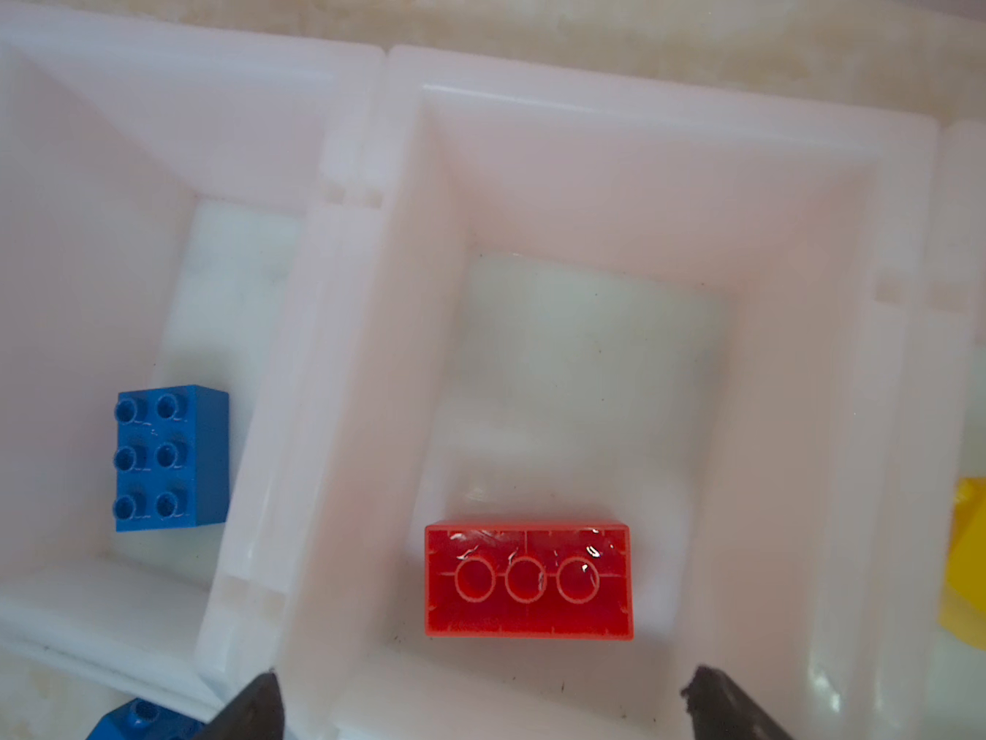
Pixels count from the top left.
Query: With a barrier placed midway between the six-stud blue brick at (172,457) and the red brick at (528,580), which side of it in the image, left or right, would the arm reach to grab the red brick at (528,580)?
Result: right
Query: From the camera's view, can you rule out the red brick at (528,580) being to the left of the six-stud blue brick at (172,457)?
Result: yes
